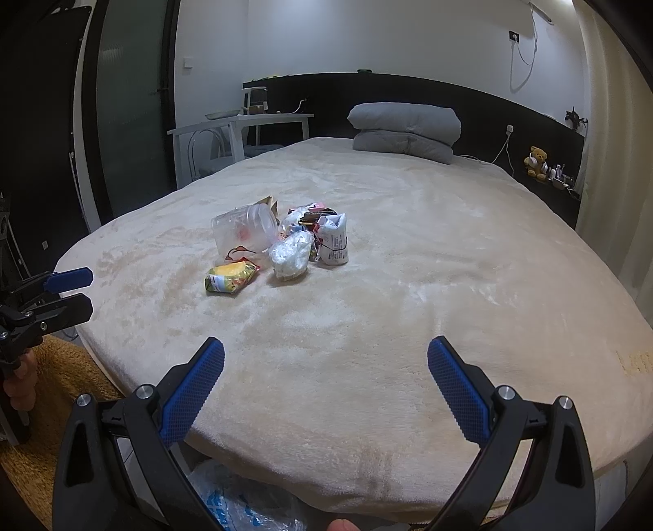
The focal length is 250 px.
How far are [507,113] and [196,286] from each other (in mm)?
2161

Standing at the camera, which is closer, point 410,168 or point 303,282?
point 303,282

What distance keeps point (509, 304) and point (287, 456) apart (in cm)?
31.7

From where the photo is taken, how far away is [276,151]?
4.089 feet

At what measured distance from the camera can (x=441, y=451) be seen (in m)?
0.152

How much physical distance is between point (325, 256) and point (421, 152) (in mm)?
1287

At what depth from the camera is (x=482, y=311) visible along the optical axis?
261 mm

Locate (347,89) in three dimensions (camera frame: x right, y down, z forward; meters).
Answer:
(0.190, -1.411, 1.576)

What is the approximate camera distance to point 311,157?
42.10 inches

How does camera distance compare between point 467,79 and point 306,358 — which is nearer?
point 306,358

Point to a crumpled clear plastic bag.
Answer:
(241, 503)

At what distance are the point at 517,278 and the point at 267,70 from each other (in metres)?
2.401

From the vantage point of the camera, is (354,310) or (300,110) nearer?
(354,310)

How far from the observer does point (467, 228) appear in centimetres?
45.4

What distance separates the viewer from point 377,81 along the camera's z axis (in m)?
1.468

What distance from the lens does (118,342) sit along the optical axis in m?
0.236

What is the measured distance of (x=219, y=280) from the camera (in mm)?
278

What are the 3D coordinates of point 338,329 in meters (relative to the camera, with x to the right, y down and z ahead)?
(0.015, 0.059, 0.249)
